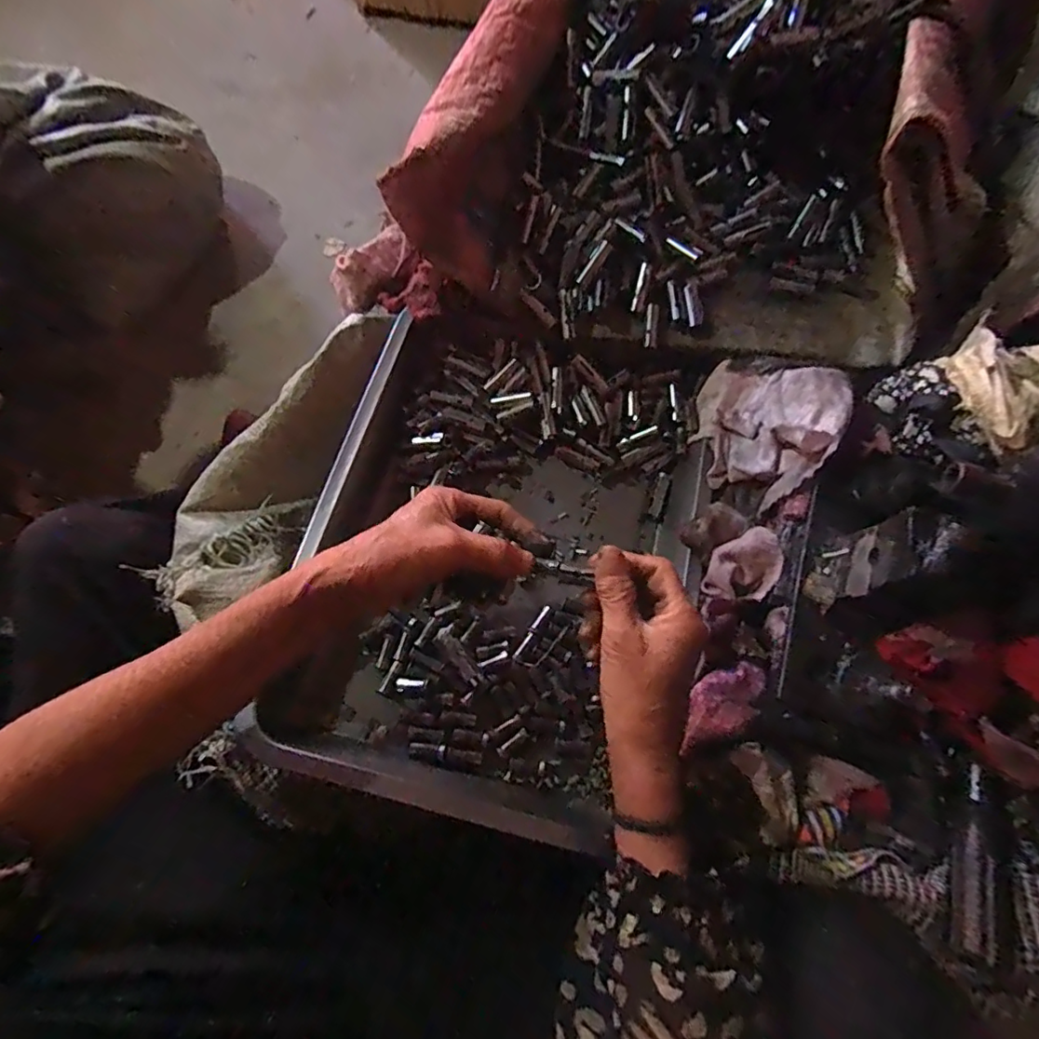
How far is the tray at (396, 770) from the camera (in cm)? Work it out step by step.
Opposite edges: (399, 331), (608, 854)
Actual size: about 43.4 cm
Size in pixels = sqrt((608 - 399)^2 + (854 - 331)^2) = 563 px
Focal length: about 560 px
Distance = focal length * actual size / size in pixels = 560 * 43.4 / 563 = 43.2 cm
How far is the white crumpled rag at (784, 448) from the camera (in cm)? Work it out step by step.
Opposite edges: (695, 408), (853, 408)
Actual size: about 11.9 cm
Size in pixels = 853 - 695 = 158 px
Distance = focal length * actual size / size in pixels = 560 * 11.9 / 158 = 42.2 cm
